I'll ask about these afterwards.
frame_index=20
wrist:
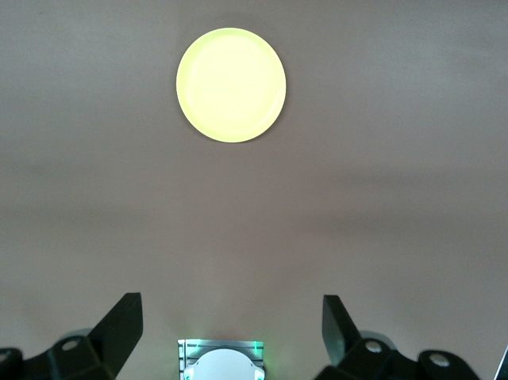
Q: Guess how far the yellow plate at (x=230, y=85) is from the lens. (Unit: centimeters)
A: 53.2cm.
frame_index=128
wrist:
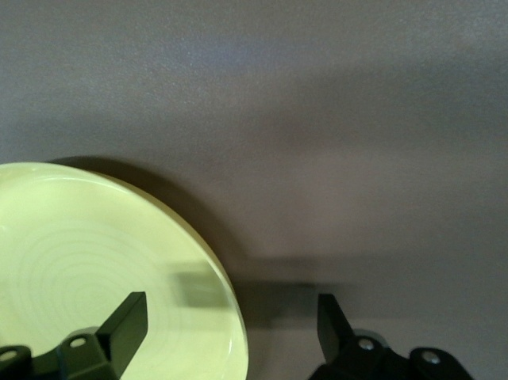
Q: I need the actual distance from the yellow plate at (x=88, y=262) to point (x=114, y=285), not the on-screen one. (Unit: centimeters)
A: 1.8cm.
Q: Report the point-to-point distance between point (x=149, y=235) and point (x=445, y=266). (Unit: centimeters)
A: 14.2cm.
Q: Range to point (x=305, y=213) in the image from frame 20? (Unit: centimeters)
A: 60.2cm.
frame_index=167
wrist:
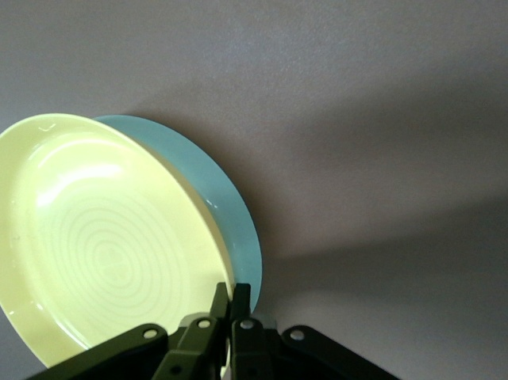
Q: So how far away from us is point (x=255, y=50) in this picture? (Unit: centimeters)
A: 15.4cm.
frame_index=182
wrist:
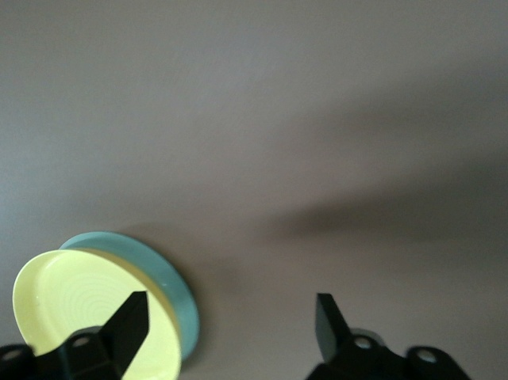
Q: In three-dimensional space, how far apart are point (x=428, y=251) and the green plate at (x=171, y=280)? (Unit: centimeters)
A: 22.2cm.
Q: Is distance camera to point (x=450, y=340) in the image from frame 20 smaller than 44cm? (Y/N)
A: N.
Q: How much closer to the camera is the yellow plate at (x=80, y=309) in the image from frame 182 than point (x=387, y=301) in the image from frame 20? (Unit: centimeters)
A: 34.1cm.
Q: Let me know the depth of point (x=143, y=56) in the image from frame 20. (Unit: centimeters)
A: 51.6cm.
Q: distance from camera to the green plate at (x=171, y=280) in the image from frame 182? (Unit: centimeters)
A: 28.7cm.
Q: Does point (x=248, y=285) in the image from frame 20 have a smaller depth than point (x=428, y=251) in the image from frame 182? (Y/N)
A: N.
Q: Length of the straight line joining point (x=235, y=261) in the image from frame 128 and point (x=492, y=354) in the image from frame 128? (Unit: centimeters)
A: 13.5cm.
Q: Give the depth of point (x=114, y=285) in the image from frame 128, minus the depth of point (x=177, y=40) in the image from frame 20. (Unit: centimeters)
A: -34.3cm.
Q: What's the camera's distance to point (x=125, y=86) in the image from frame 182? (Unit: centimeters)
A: 25.9cm.
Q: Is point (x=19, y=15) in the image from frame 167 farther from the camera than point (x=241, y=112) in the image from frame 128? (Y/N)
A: Y.
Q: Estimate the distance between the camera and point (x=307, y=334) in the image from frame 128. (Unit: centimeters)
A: 16.2cm.
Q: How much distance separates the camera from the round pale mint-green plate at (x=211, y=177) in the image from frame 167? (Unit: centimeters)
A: 17.4cm.
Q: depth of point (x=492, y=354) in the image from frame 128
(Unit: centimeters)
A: 15.1cm.
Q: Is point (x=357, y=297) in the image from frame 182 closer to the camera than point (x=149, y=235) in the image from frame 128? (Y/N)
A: N.
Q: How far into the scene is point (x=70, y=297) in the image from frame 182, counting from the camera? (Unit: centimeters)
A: 31.9cm.
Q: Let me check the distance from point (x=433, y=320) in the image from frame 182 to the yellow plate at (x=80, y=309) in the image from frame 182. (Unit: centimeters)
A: 33.9cm.
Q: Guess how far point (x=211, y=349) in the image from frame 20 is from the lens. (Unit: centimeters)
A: 69.8cm.
